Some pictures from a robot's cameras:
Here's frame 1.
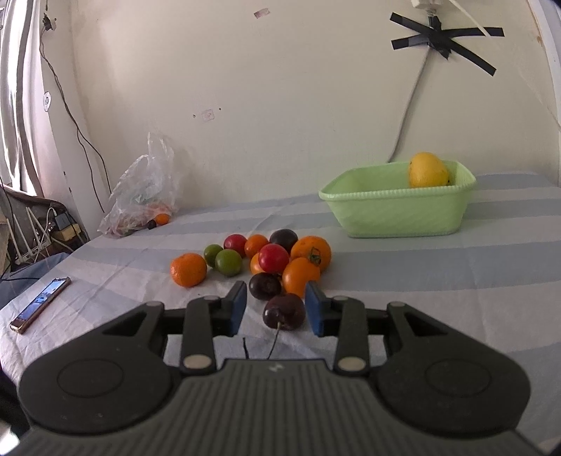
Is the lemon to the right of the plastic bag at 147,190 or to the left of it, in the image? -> right
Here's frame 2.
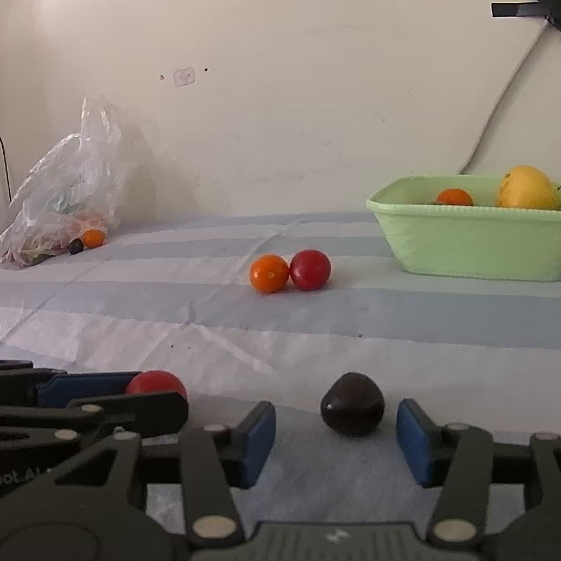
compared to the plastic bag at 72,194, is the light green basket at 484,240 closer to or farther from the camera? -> closer
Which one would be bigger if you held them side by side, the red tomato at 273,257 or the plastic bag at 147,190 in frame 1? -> the plastic bag
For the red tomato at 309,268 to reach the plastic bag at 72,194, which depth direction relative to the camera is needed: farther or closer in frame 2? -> farther
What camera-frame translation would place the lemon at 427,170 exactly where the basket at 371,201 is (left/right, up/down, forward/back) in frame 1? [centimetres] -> left: 10 cm; down: 5 cm; back: 4 cm
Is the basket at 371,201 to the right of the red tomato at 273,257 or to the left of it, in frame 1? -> right
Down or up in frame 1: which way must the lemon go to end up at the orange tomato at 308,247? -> down
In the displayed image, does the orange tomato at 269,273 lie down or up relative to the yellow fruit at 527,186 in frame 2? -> down
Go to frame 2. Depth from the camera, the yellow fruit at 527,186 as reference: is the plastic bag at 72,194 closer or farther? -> farther
